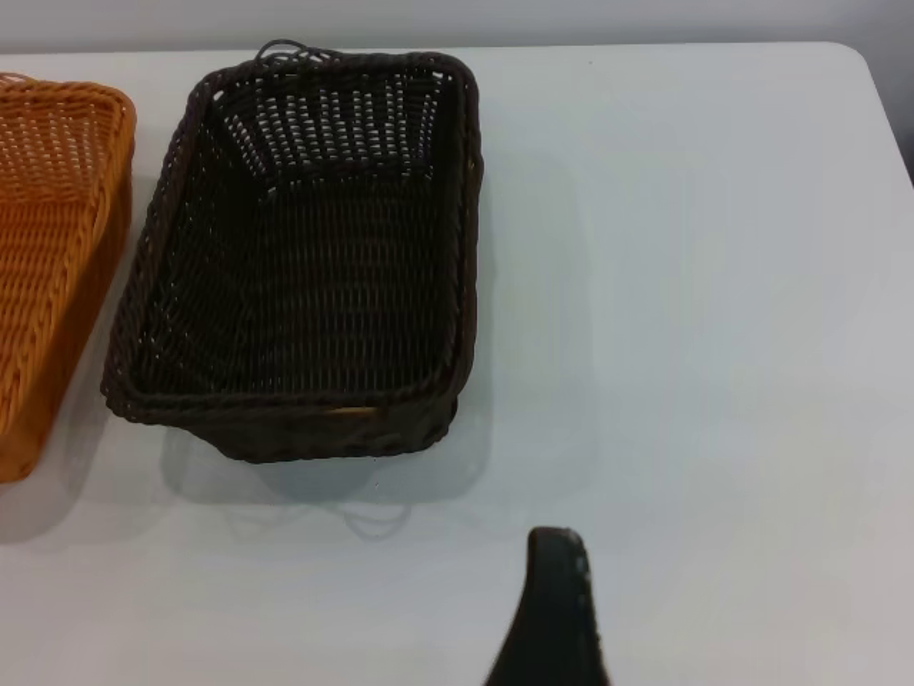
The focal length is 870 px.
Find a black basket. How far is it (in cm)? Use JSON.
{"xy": [307, 257], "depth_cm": 60.3}
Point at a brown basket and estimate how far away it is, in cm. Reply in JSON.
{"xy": [50, 242], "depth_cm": 63.0}
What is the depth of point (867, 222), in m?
0.61
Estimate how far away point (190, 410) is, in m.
0.43
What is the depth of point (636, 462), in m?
0.51
